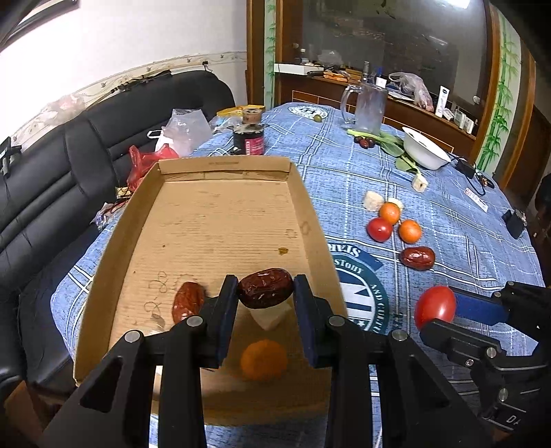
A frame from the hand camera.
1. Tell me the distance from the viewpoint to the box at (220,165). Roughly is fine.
297 millimetres from the camera.
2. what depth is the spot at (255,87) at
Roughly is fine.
It's about 1322 millimetres away.
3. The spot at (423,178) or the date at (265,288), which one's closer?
It's the date at (265,288).
